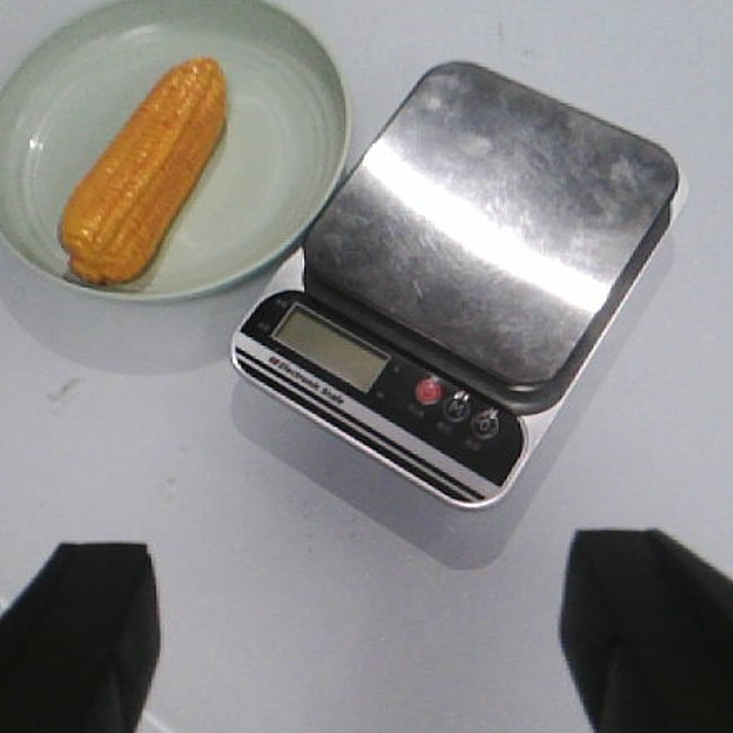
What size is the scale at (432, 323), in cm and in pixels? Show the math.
True size ≈ 19.7 cm
Edge pixels: (352, 444), (561, 102)
Size in pixels = √((561 - 352)² + (444 - 102)²) = 401 px
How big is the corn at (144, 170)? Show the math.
True size ≈ 13.5 cm
Edge pixels: (82, 279), (208, 58)
Size in pixels = √((208 - 82)² + (279 - 58)²) = 254 px
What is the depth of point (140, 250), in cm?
40.2
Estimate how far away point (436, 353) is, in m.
0.366
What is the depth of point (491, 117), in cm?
40.3
